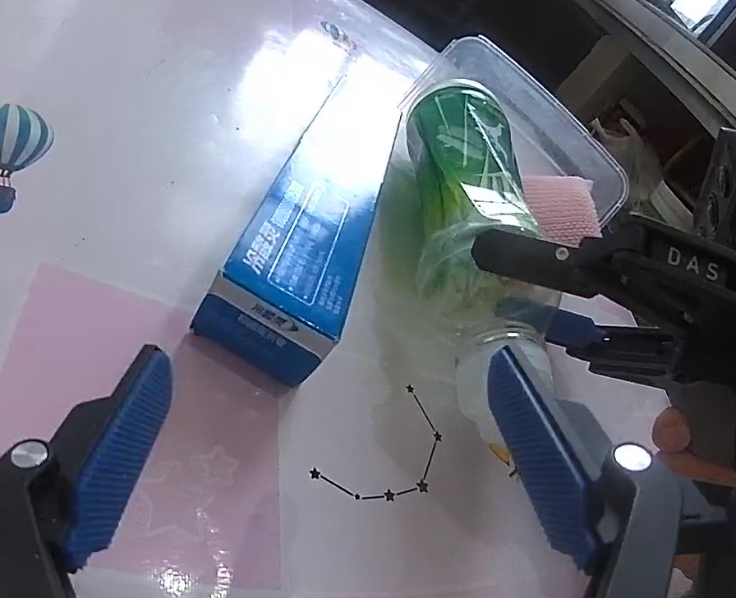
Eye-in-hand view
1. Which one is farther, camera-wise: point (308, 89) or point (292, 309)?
point (308, 89)
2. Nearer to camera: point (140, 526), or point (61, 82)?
point (140, 526)
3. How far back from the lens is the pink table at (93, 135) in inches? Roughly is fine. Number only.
8
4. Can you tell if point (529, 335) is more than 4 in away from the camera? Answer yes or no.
Yes
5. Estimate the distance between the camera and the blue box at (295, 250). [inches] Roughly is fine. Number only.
7
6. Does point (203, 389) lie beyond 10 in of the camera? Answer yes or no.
No
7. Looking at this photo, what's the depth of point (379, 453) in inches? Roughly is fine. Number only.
8
